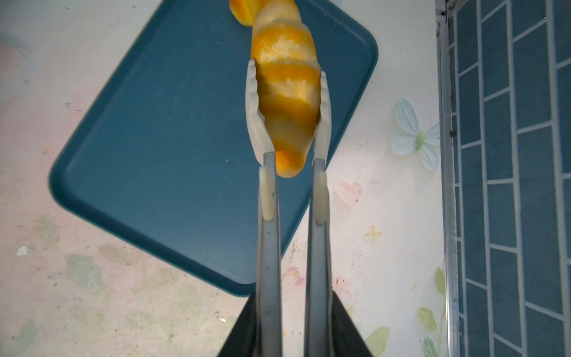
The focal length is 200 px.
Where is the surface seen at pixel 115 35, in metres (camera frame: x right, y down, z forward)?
(-0.215, -0.175, 0.248)

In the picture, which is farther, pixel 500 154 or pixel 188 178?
pixel 500 154

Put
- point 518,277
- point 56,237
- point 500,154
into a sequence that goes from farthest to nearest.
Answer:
point 500,154 > point 518,277 > point 56,237

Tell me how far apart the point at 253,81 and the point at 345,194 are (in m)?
0.199

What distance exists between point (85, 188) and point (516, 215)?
55.7cm

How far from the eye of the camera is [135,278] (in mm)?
237

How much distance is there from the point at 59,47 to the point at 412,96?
469 mm

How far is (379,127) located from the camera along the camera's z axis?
302 millimetres

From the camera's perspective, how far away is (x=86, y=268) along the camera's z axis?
0.230 m

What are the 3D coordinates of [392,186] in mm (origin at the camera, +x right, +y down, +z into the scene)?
(152, 0, 301)

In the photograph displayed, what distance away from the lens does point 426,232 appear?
30.7cm

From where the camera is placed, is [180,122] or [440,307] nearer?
[180,122]

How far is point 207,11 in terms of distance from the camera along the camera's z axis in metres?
0.262

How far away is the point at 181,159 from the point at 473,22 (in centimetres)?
52.2

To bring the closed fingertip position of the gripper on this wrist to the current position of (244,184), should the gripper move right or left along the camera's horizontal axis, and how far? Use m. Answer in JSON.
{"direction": "left", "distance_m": 0.058}

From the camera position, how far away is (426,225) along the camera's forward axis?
12.11 inches

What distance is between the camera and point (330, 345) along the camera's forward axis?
0.230 feet

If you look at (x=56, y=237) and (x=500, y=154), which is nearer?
(x=56, y=237)

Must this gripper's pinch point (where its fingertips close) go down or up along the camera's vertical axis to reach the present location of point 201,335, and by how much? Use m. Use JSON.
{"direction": "down", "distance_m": 0.119}

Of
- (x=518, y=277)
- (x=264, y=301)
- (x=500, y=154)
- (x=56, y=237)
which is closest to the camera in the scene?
(x=264, y=301)

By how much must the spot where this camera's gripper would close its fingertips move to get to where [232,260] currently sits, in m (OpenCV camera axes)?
(-0.072, 0.036, 0.159)

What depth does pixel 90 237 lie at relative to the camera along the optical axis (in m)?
0.232

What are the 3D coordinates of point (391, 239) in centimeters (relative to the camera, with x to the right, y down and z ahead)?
(14.8, 7.2, 29.6)

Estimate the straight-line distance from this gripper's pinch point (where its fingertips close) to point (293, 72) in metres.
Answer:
0.129

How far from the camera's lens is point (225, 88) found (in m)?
0.259

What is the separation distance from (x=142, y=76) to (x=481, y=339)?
2.005ft

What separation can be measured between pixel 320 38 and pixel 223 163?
215mm
